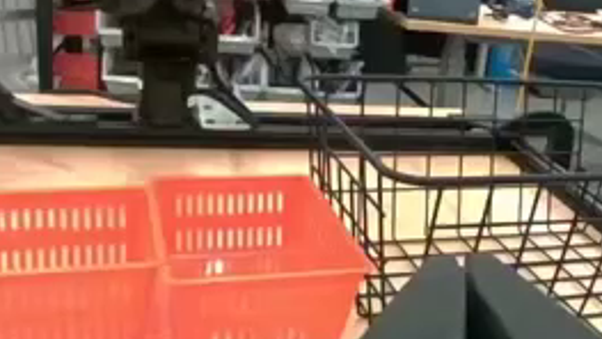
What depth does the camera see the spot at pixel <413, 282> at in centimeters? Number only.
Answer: 9.3
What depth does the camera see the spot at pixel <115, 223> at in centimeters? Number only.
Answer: 49.6
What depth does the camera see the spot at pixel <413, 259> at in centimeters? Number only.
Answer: 54.3
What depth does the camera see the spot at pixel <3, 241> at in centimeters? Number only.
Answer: 48.1
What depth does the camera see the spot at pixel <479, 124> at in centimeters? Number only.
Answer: 83.5
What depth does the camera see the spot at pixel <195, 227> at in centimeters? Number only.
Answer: 52.4
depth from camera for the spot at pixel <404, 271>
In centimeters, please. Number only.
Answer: 53.1
